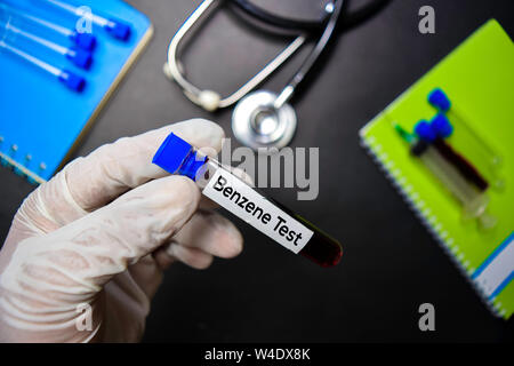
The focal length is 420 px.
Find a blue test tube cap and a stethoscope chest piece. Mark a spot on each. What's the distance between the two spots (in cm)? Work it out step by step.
Blue test tube cap: pixel (178, 157), depth ≈ 18.1 cm
Stethoscope chest piece: pixel (263, 121), depth ≈ 26.5 cm
Difference in the image plane ≈ 4.6 cm
Depth difference = 26.5 − 18.1 = 8.4 cm
Total distance = √(difference in the image plane² + depth difference²) = √(4.6² + 8.4²) = 9.6 cm
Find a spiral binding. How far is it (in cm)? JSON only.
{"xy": [426, 217], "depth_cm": 27.9}
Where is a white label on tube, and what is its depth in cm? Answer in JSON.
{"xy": [257, 211], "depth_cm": 19.0}
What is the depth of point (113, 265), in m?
0.204
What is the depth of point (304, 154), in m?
0.273
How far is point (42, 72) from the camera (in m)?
0.268
